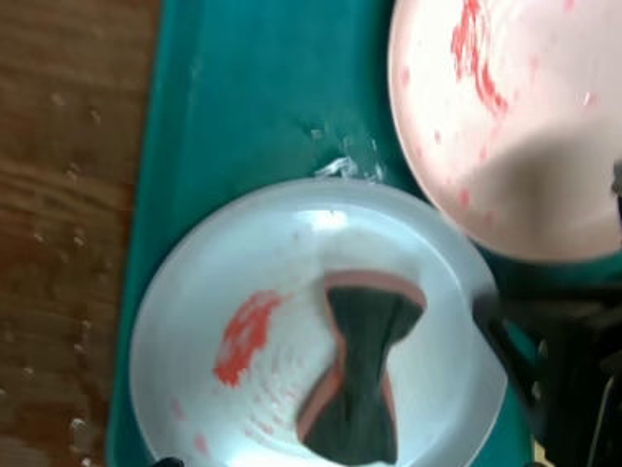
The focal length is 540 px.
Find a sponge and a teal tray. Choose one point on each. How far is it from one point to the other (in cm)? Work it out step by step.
Sponge: at (344, 426), depth ≈ 25.4 cm
Teal tray: at (269, 104), depth ≈ 24.7 cm
Gap across the image ≈ 15.5 cm
Depth gap = 25.4 - 24.7 = 0.7 cm
Total distance = √(gap across the image² + depth gap²) = √(15.5² + 0.7²) = 15.5 cm
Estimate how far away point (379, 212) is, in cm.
25.7
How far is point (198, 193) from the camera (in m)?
0.250
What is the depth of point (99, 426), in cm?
26.8
